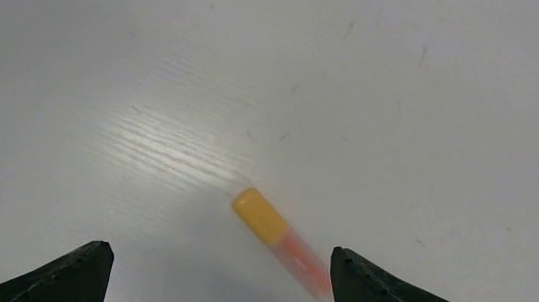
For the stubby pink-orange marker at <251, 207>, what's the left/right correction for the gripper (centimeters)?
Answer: Seen from the wrist camera, the stubby pink-orange marker at <251, 207> is offset from the fingertips by 1.8 centimeters right.
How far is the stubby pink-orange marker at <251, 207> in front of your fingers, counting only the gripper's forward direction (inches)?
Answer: Along the tool axis, the stubby pink-orange marker at <251, 207> sits beyond the tool tip by 4.5 inches.
